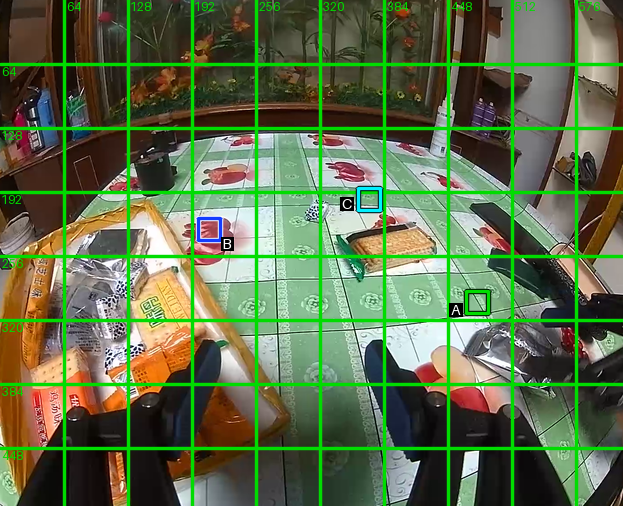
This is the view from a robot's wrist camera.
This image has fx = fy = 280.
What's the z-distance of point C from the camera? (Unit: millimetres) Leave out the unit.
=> 392
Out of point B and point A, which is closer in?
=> point A
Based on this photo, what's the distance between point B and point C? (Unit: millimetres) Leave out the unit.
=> 228
